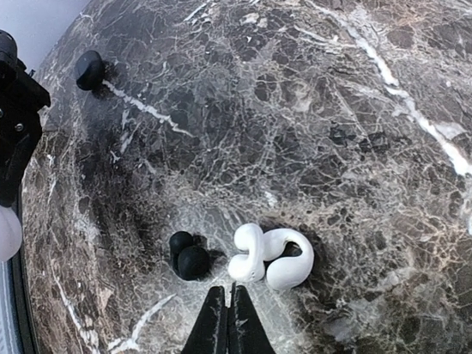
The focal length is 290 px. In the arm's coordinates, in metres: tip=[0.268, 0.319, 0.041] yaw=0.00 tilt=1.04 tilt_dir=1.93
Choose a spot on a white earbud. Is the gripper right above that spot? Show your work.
White earbud: at (246, 268)
Going straight down, the gripper lands at: (267, 296)
Offset right in the picture ≈ -0.001 m
Offset up in the picture ≈ 0.012 m
Picture right, in the arm's axes = (cos(yaw), sin(yaw)) = (cos(0.00), sin(0.00)) = (1.000, 0.000)
Picture up, in the arm's axes = (-sin(yaw), cos(yaw)) = (0.000, 1.000)
Move = offset right · picture right + offset up · picture up = -0.001 · (1.000, 0.000) + 0.012 · (0.000, 1.000) = (-0.001, 0.012) m
Target = tip + move = (0.268, 0.319) + (-0.001, 0.012) = (0.267, 0.331) m
Distance to move = √((-0.001)² + 0.012²) = 0.012 m
Lined up (within 0.02 m)? 0.012 < 0.02, so yes
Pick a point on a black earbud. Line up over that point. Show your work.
Black earbud: at (191, 261)
Going straight down, the gripper lands at: (267, 296)
Offset right in the picture ≈ -0.033 m
Offset up in the picture ≈ 0.017 m
Picture right, in the arm's axes = (cos(yaw), sin(yaw)) = (cos(0.00), sin(0.00)) = (1.000, 0.000)
Picture up, in the arm's axes = (-sin(yaw), cos(yaw)) = (0.000, 1.000)
Move = offset right · picture right + offset up · picture up = -0.033 · (1.000, 0.000) + 0.017 · (0.000, 1.000) = (-0.033, 0.017) m
Target = tip + move = (0.268, 0.319) + (-0.033, 0.017) = (0.235, 0.336) m
Distance to move = √((-0.033)² + 0.017²) = 0.037 m
Lined up before the move (within 0.02 m)? 0.037 ≥ 0.02, so no
